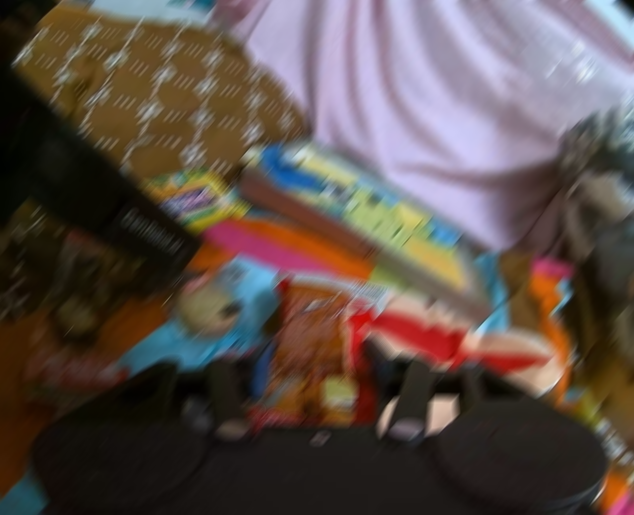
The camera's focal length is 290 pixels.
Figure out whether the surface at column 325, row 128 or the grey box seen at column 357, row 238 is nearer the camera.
The grey box seen at column 357, row 238.
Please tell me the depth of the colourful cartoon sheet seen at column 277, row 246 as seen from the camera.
30.3 cm.
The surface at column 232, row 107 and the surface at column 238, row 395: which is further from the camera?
The surface at column 232, row 107.
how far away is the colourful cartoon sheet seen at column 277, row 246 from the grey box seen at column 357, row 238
8.5 cm.
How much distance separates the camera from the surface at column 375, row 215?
45.7 cm.
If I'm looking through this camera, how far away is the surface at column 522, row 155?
49.1 cm.
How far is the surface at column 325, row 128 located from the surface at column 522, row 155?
42.6 cm.
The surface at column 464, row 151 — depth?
50.1 cm.
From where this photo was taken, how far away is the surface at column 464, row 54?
42.9 cm.
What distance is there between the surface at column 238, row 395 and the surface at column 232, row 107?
39.1 cm.
